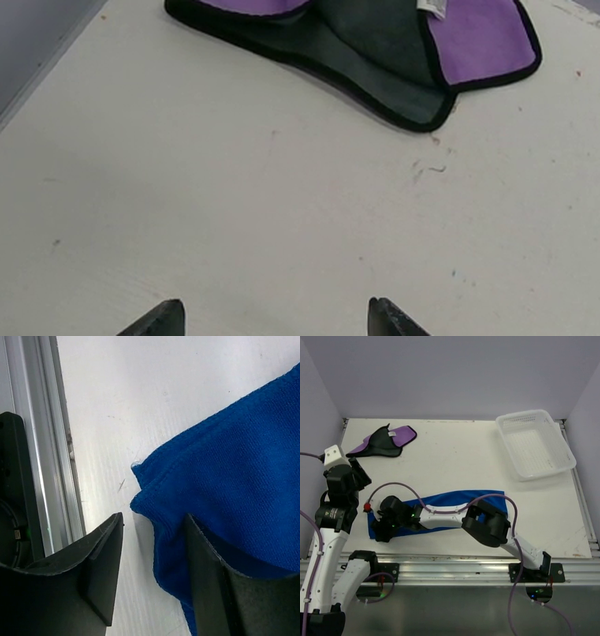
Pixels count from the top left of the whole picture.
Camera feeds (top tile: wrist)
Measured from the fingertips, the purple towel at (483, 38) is 44.2 cm away.
